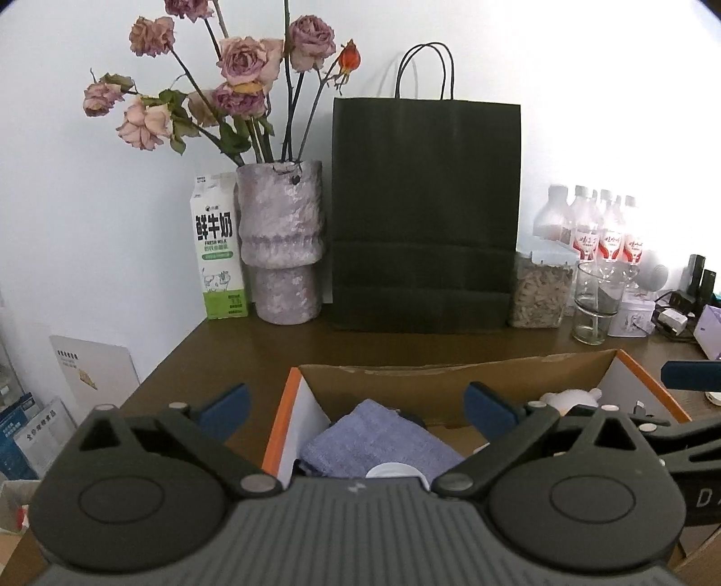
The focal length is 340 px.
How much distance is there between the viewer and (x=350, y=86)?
459 millimetres

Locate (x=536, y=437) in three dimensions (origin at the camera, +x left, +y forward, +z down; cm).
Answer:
(-4.6, 7.2, 3.4)

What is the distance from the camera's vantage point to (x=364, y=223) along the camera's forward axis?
0.438 meters

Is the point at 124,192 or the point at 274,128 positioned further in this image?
the point at 124,192

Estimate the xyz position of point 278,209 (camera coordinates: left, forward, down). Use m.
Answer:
(0.106, 0.430, -0.123)

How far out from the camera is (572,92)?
0.410m

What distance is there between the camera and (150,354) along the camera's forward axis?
2.339ft

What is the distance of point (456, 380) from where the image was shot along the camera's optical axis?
281mm

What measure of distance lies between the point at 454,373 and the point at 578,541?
0.248 meters

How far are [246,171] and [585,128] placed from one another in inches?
22.24

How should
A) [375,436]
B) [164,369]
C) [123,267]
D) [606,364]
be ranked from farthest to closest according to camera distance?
[123,267], [164,369], [606,364], [375,436]

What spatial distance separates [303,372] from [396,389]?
81 millimetres

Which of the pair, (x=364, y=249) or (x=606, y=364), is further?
(x=364, y=249)

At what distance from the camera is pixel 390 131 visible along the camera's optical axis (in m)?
0.396

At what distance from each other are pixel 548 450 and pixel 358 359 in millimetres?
353

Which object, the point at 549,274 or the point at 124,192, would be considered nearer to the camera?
the point at 549,274

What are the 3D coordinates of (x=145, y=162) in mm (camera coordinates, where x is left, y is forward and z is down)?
(424, 534, -278)

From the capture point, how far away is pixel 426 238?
0.435 metres

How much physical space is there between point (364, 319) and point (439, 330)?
0.360 ft

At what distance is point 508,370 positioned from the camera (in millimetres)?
278

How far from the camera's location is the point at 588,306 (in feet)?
1.393

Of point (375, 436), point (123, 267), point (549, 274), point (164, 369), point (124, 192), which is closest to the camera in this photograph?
point (375, 436)

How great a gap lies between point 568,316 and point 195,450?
0.579m
